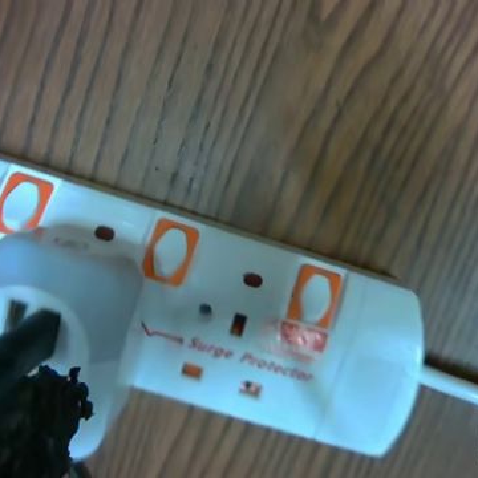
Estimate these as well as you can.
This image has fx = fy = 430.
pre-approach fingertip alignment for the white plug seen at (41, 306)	7 centimetres to the left and 1 centimetre up.
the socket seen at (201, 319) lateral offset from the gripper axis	3 centimetres to the left.
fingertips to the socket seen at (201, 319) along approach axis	6 centimetres.
